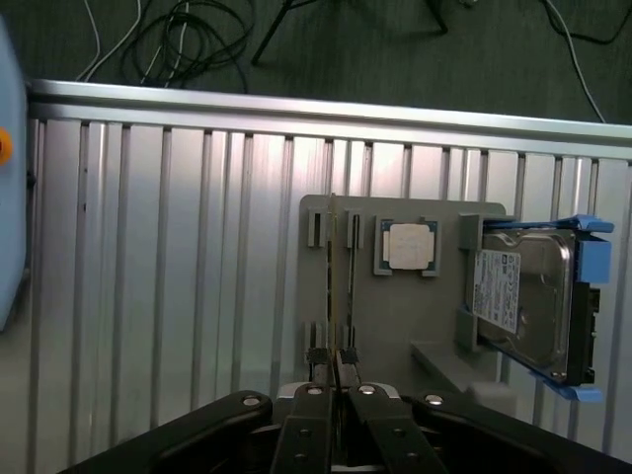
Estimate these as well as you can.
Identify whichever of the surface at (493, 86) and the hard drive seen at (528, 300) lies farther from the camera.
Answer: the surface at (493, 86)
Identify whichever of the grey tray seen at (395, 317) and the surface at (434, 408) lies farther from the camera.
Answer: the grey tray seen at (395, 317)
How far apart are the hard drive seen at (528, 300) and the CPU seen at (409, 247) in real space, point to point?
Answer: 11.9 centimetres
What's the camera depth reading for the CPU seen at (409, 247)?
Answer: 37.3 centimetres
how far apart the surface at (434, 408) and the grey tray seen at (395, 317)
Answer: 29.5 centimetres
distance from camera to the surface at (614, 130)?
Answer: 40.0 centimetres
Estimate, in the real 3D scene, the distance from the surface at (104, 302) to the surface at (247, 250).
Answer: 15.2 centimetres
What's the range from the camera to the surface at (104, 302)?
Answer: 38.4 centimetres
